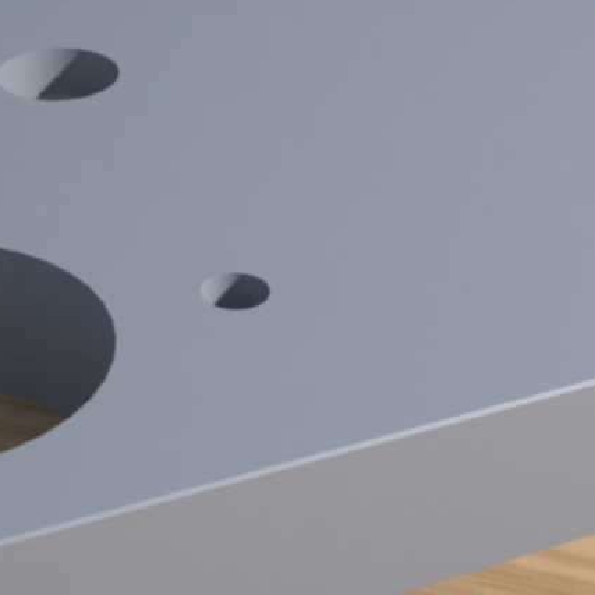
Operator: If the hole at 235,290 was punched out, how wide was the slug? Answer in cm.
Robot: 1 centimeter
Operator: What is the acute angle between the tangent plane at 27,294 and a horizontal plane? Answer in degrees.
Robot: 90 deg
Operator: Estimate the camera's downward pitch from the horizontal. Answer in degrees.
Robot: 33 deg
